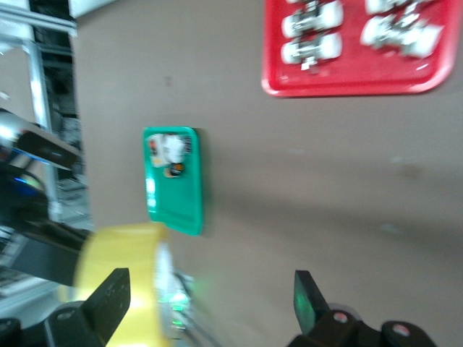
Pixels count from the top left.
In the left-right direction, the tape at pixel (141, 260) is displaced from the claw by 5 centimeters to the left.
